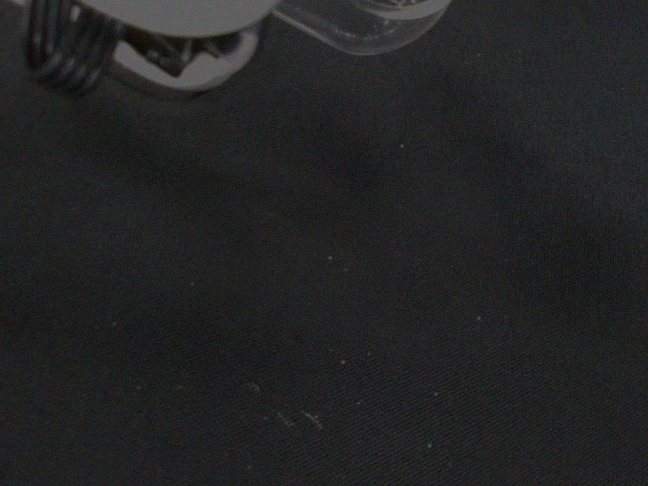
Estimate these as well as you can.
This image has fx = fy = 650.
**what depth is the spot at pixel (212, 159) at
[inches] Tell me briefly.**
Approximately 6 inches.

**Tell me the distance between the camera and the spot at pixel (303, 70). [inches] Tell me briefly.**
Roughly 7 inches from the viewpoint.

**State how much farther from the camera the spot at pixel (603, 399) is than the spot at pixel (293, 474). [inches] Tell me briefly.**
Around 1 inch, I think.

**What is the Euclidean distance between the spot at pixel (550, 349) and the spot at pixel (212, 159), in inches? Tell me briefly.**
Best guess: 4 inches.

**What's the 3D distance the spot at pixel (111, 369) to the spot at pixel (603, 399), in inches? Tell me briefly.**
Around 5 inches, point to point.

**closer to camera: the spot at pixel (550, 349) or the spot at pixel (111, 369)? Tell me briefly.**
That would be the spot at pixel (111, 369).

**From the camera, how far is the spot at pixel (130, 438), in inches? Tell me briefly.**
5 inches.

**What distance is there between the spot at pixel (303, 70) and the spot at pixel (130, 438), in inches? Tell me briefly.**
That's roughly 4 inches.

